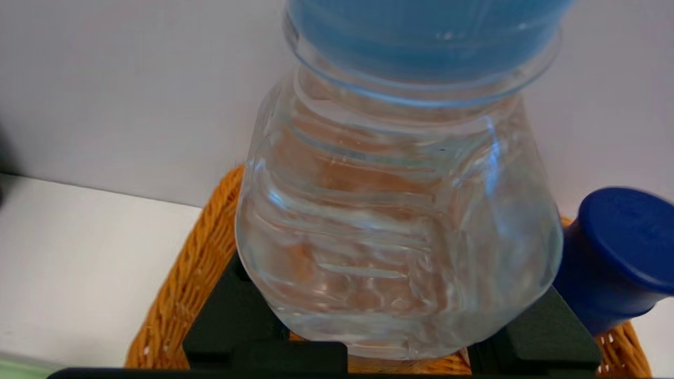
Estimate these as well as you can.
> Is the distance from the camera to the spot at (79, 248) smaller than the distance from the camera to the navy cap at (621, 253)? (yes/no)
no
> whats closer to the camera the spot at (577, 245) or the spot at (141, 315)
the spot at (577, 245)
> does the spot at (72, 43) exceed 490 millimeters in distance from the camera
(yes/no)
no
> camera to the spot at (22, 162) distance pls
347 millimeters
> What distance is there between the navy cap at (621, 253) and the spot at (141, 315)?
324 millimeters
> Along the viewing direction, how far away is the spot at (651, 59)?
183 millimeters
